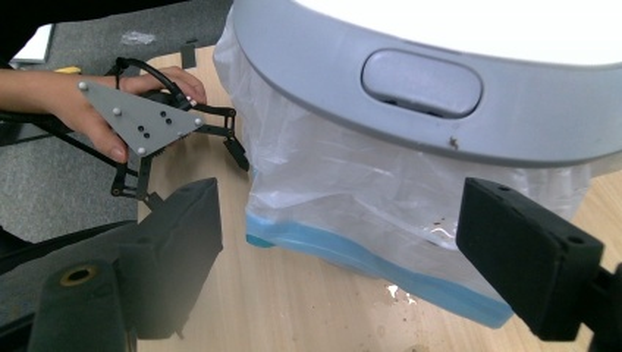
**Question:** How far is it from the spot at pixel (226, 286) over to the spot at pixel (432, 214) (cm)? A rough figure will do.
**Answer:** Approx. 26 cm.

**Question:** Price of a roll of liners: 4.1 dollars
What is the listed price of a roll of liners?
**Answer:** 4.1 dollars

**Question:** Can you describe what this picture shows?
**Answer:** A white-topped container with a grey rim and a translucent plastic bag around it stands on a wooden surface, with black gripper jaws in front and a hand holding a mechanical device on the left.

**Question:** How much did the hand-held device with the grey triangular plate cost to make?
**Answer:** The photo can't show what the device cost to make, so I can't tell.

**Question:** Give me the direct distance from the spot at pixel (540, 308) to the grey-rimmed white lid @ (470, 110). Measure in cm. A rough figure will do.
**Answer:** Approx. 6 cm.

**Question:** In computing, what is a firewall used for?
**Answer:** A firewall monitors network traffic and blocks connections that break its security rules.

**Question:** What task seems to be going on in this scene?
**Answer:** handling a lidded bin and its bag

